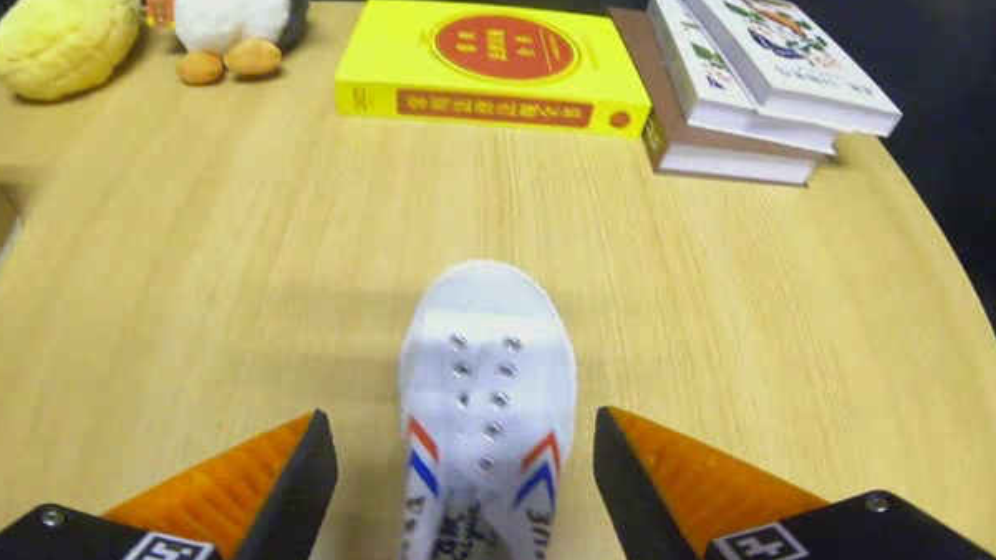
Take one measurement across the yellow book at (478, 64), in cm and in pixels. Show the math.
Actual size ≈ 25.0 cm
Endpoints: (343, 54), (639, 77)
Apparent size = √((639 - 343)² + (77 - 54)²) = 297 px
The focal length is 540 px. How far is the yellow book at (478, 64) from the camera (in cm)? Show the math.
Depth = focal length × actual size / apparent size = 540 × 25.0 / 297 = 45.5 cm
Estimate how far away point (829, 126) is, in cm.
36.3
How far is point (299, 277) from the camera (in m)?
0.314
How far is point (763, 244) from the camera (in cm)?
35.7
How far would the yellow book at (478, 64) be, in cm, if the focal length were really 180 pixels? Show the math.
Depth = focal length × actual size / apparent size = 180 × 25.0 / 297 = 15.2 cm
